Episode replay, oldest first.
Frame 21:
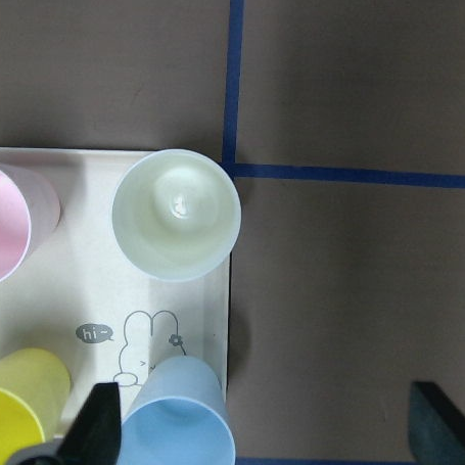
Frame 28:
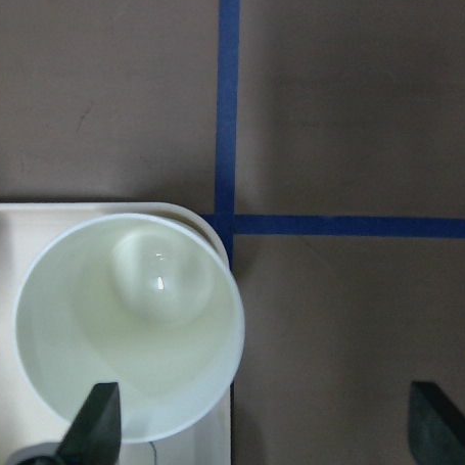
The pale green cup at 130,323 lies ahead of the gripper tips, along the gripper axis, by 6.5 cm.
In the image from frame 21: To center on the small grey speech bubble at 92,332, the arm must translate left.
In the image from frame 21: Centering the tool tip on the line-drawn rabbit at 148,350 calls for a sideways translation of 8.0 cm to the left.
